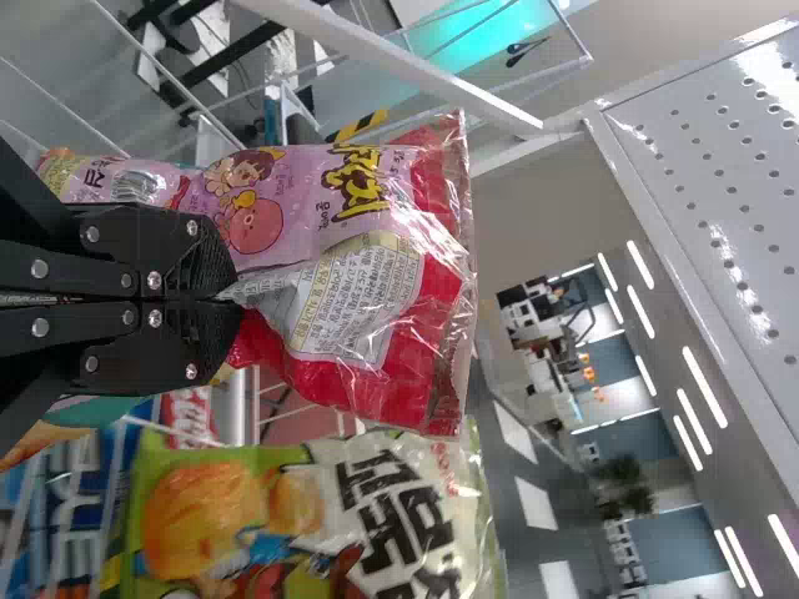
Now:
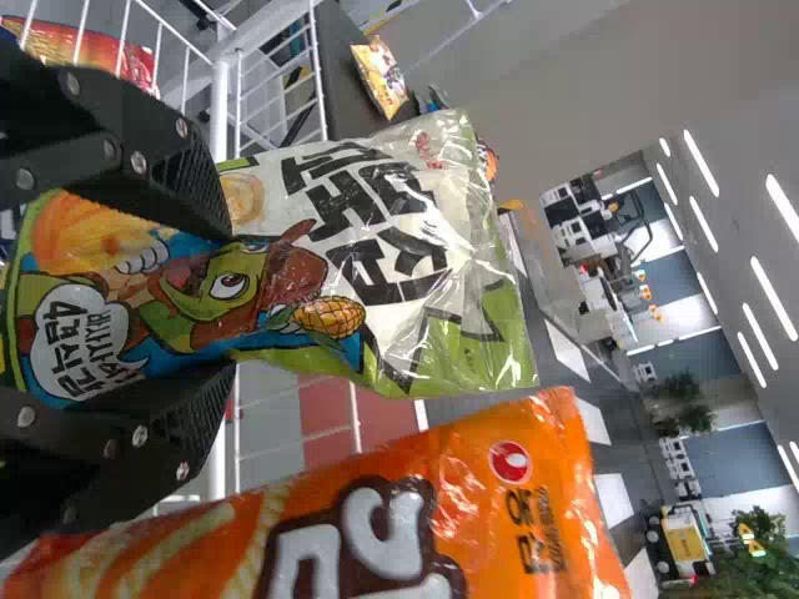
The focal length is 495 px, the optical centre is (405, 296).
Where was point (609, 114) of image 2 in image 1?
[555, 230]
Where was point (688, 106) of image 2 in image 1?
[622, 228]
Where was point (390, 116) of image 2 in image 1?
hidden
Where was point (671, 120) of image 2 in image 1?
[608, 238]
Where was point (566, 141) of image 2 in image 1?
[516, 250]
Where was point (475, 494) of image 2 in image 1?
out of view
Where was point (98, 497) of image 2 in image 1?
on the gripper
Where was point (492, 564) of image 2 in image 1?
out of view
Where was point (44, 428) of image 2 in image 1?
on the gripper
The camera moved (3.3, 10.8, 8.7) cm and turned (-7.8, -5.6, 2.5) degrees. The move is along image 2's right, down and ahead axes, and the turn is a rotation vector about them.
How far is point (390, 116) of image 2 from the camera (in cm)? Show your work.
Match in image 1: hidden, so can't triangulate
Depth by eye ≈ 119.5 cm
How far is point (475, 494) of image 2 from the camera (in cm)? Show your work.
Match in image 1: out of view, so can't triangulate
Depth by eye ≈ 15.7 cm
